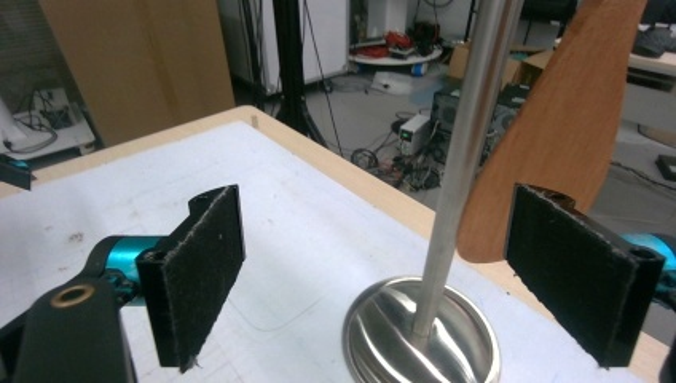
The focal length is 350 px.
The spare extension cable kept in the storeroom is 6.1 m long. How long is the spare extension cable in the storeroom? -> The spare extension cable is 6.1 m long.
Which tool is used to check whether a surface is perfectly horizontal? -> A spirit level
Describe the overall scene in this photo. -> A gripper with two black padded fingers reaches over a white-topped table with a light wood edge, where a shiny metal pole rises from a round base and a flat brown wooden piece stands behind it. Beyond the table is a cluttered room with cables, equipment and a large brown panel.
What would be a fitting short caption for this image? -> Robot gripper near a metal stand
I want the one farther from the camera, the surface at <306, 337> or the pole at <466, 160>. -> the surface at <306, 337>
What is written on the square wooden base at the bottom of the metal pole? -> The base of the pole is round and shiny metal, not square and wooden.
